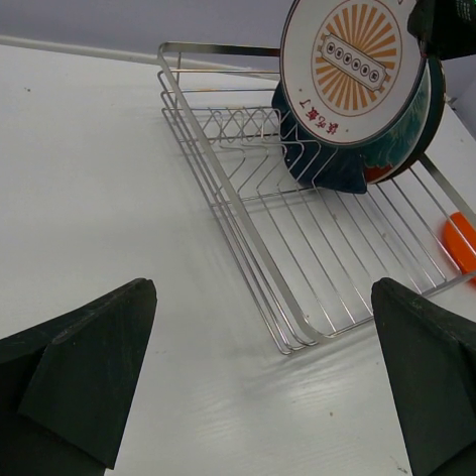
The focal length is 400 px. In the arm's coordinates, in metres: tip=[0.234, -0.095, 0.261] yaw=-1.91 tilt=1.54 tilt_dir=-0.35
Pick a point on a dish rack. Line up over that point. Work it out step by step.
Dish rack: pixel (311, 248)
Where the gripper would land: (171, 427)
Offset right in the image ≈ 0.144 m
Offset up in the image ≈ 0.226 m
Image right, in the arm's axes = (cos(yaw), sin(yaw)) = (cos(-1.91), sin(-1.91)) = (-0.333, -0.943)
Image up, in the arm's axes = (-sin(yaw), cos(yaw)) = (0.943, -0.333)
Move = offset right × image right + offset up × image up = 0.144 × (-0.333, -0.943) + 0.226 × (0.943, -0.333) = (0.165, -0.211) m
Target = tip + move = (0.234, -0.095) + (0.165, -0.211) = (0.399, -0.306) m
Distance to move = √(0.165² + (-0.211)²) = 0.268 m
Already lined up (within 0.02 m)? 0.268 ≥ 0.02, so no
